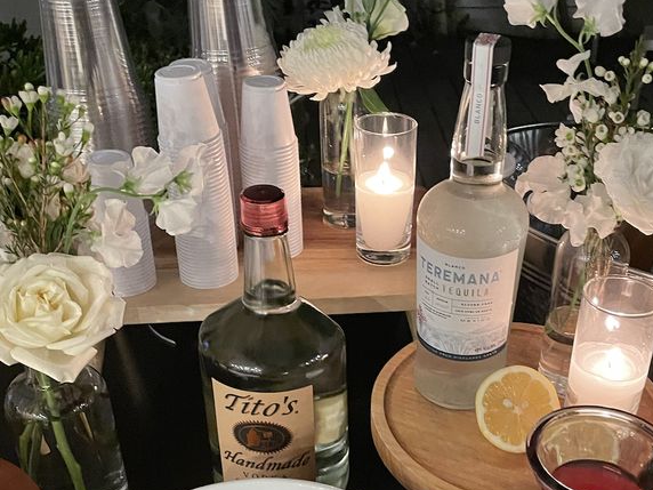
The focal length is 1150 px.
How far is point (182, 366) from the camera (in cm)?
105.8
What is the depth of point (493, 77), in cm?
76.0
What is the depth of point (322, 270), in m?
1.047
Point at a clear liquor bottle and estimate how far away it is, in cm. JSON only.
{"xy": [469, 242], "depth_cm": 79.8}
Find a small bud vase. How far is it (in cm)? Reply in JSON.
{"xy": [571, 295], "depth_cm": 89.4}
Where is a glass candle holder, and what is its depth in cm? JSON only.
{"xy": [384, 185], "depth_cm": 103.6}
